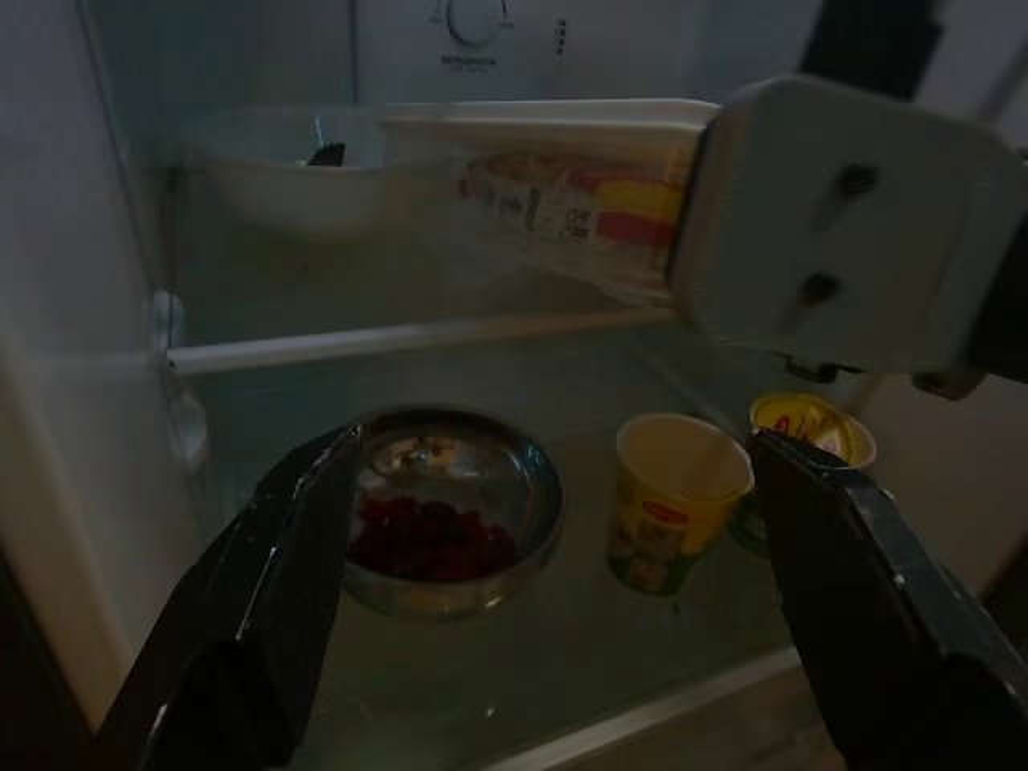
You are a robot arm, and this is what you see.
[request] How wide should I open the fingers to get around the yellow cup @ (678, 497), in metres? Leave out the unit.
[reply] 0.070
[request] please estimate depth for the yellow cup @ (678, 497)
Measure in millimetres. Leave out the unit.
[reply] 374
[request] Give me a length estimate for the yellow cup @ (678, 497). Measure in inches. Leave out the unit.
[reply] 4.7
